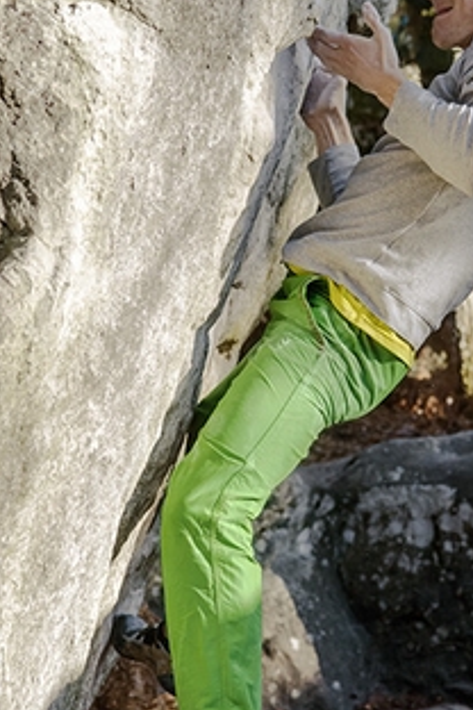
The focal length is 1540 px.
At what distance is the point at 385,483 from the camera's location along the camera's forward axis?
7.73 m

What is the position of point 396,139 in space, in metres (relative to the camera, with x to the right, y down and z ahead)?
(0.49, -0.66, 4.70)

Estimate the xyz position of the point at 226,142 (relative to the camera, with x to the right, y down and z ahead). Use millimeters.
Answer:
(-27, -565, 4087)

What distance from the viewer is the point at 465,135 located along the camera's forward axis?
163 inches

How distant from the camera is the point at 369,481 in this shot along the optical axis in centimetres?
775

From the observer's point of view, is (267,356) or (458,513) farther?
(458,513)

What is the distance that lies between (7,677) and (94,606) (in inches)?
19.7

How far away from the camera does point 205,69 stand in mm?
3890

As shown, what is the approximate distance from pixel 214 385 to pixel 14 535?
1700 mm

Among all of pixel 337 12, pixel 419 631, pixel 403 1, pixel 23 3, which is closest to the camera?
pixel 23 3

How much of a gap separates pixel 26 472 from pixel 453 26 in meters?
2.11

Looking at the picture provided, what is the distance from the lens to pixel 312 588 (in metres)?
7.49

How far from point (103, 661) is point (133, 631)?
0.16 metres

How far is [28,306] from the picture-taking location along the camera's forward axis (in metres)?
3.35

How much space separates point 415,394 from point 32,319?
7963 millimetres

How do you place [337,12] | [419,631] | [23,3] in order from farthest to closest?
1. [419,631]
2. [337,12]
3. [23,3]

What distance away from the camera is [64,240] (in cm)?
349

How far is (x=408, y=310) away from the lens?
4.48 m

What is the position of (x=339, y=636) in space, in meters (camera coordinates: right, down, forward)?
(0.50, 1.36, 7.41)

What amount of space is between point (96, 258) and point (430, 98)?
3.83 ft

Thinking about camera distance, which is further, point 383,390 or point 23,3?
point 383,390

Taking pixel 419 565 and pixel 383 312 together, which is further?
pixel 419 565

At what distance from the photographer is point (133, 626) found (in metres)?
4.93
